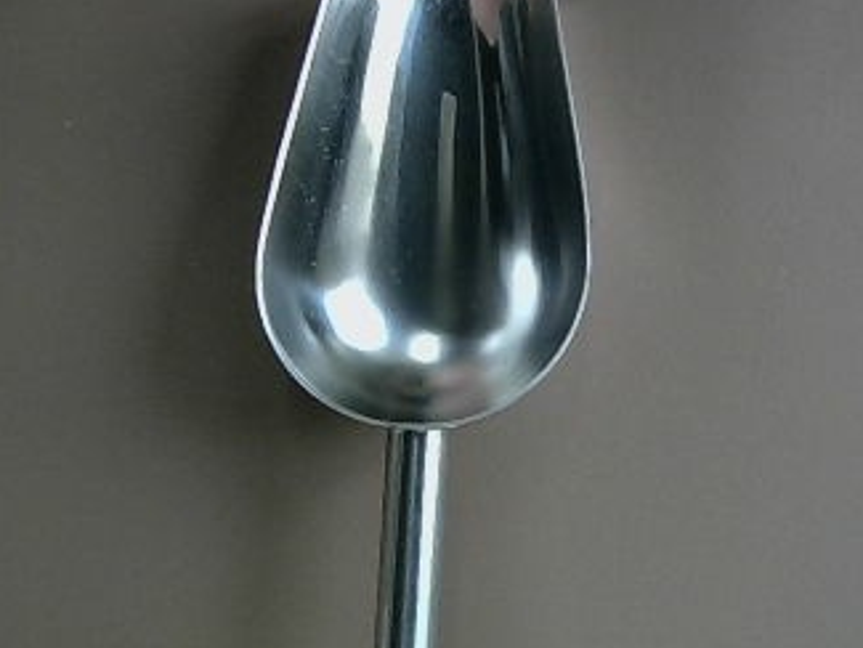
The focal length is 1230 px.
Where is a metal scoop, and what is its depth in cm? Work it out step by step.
Position in the image: (426, 216)
Endpoints: (263, 317), (531, 384)
Apparent size = sqrt((531 - 263)^2 + (384 - 317)^2) = 276 px
Real size ≈ 8.0 cm
Depth = focal length * real size / apparent size = 1230 * 8.0 / 276 = 35.7 cm
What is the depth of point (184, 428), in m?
0.404
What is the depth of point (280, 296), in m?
0.357
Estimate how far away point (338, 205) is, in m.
0.369
